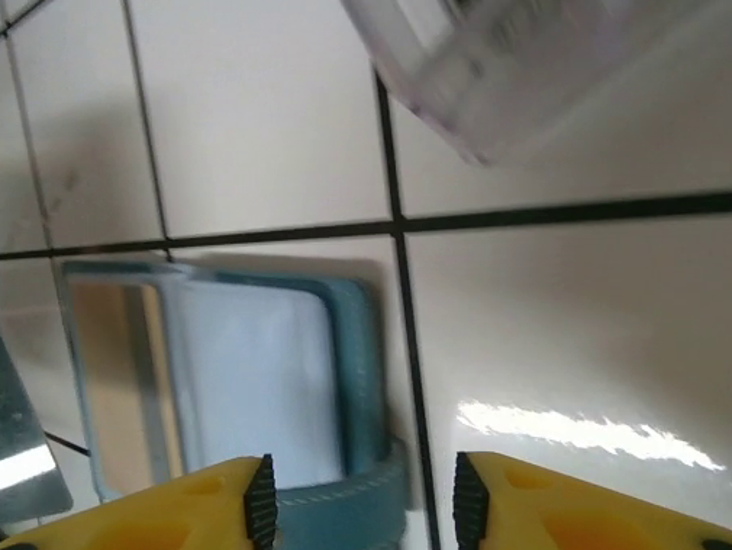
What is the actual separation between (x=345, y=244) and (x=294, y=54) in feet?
0.163

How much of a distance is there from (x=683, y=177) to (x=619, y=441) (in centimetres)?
5.0

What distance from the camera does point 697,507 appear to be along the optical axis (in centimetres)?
10.3

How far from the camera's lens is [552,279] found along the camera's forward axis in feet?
0.369

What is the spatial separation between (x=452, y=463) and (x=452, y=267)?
1.87 inches

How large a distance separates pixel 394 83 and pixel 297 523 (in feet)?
0.339

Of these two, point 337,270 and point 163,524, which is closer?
point 163,524

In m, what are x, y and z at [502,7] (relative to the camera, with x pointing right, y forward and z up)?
(0.026, 0.108, 0.050)

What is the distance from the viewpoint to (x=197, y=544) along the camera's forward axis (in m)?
0.063

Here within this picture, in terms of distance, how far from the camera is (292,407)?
161mm

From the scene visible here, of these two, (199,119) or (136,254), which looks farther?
(136,254)

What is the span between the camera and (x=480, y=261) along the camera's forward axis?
0.400 ft

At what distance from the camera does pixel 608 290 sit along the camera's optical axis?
0.349ft

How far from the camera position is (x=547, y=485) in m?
0.077

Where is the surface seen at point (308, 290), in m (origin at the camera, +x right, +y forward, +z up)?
(-0.015, 0.149, -0.004)

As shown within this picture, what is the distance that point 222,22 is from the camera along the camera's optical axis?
15.8 centimetres

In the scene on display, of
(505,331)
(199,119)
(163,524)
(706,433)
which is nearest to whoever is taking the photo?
(163,524)

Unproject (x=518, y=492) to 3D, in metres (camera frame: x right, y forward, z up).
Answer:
(0.020, 0.075, -0.028)

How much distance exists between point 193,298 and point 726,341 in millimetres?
139

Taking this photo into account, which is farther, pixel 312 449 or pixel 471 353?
pixel 312 449

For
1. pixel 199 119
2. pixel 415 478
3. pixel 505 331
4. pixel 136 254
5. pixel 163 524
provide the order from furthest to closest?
pixel 136 254
pixel 199 119
pixel 415 478
pixel 505 331
pixel 163 524

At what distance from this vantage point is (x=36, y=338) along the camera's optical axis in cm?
29.2

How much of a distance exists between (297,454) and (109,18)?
0.158 m
